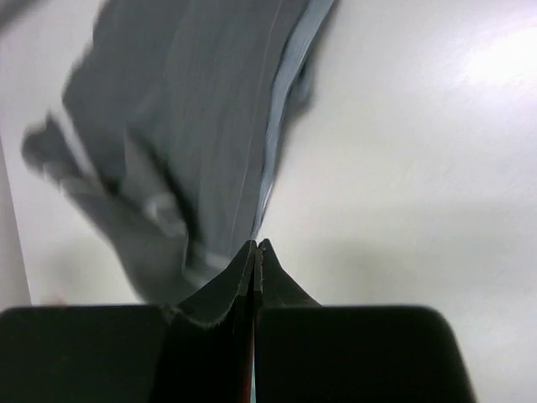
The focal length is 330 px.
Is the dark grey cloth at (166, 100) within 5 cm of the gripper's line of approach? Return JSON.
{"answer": false}
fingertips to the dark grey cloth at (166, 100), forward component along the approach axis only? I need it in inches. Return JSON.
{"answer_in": 8.4}
